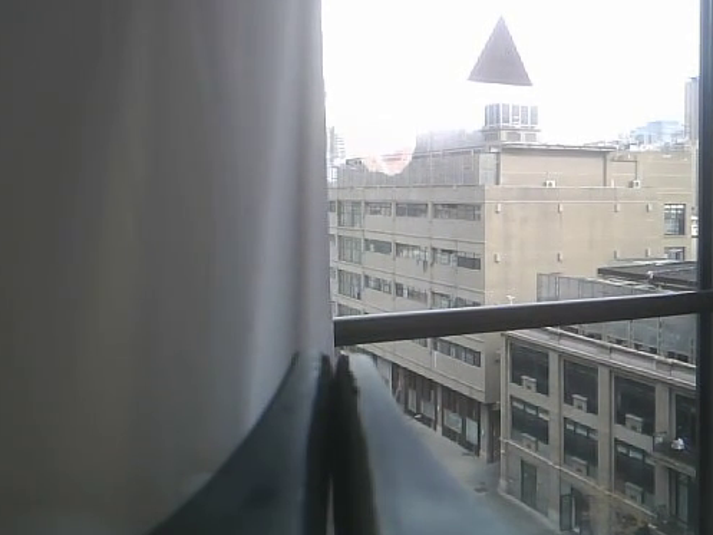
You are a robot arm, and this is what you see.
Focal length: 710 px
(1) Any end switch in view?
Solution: No.
